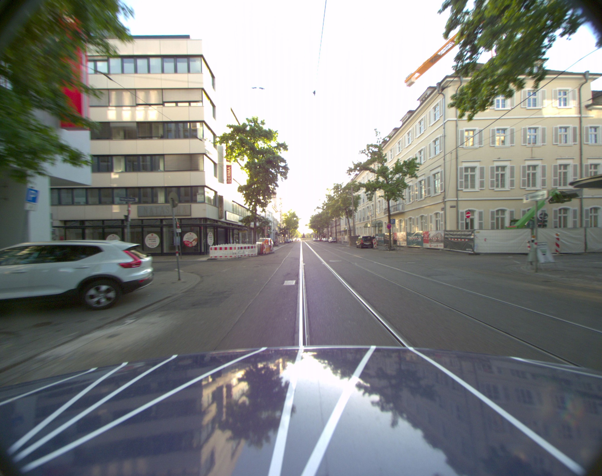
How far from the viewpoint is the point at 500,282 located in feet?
24.5

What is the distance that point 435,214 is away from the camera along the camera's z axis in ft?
72.7

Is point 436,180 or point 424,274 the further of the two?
point 436,180

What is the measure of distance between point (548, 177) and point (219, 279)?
2962cm

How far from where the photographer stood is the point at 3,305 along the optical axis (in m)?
4.35

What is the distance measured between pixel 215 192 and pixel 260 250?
784cm

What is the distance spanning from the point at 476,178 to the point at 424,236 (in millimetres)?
6964

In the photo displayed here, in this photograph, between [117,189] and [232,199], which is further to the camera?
[232,199]

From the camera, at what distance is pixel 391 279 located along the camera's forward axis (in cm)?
835

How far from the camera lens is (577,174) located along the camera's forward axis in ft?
64.7

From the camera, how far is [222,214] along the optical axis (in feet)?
76.3

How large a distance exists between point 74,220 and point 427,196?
35512 millimetres

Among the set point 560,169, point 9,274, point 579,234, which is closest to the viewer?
point 9,274

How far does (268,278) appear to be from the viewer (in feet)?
30.1

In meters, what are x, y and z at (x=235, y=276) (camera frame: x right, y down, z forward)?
(-3.10, 1.69, 9.83)

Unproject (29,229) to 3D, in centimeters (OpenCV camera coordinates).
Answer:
(-873, -34, 678)

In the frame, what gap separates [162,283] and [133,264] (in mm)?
3525

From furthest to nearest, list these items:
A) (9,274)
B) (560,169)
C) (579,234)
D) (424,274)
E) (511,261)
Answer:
(560,169) > (579,234) > (511,261) > (424,274) > (9,274)

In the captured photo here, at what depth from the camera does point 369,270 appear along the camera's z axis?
10574mm

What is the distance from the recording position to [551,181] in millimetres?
19730

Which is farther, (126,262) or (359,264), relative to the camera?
(359,264)

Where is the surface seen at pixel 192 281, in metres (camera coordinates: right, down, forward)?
(-4.74, 1.76, 9.13)

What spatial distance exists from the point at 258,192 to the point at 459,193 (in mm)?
19079
